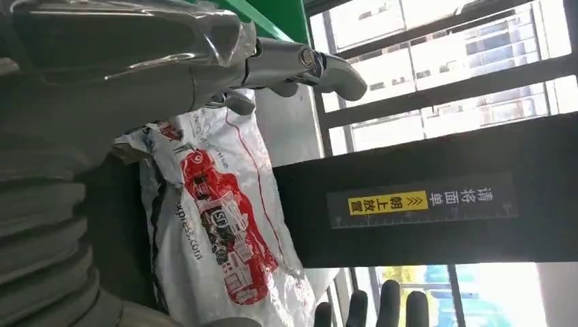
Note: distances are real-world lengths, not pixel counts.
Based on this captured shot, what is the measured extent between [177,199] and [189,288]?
6.6 centimetres

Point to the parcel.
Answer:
(225, 239)

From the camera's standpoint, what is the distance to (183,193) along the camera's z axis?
20.0 cm

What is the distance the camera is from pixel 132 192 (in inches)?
8.70

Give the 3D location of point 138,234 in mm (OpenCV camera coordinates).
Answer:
(-119, 53, 223)

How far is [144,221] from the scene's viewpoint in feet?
0.753

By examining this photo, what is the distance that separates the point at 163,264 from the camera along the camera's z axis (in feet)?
0.688

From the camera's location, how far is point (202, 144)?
0.223 metres

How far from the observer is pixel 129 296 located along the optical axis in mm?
209

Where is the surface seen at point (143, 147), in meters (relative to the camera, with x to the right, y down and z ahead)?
(-0.099, -0.012, 0.192)

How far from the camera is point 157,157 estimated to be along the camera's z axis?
19.6 cm

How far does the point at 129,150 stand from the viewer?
0.619ft
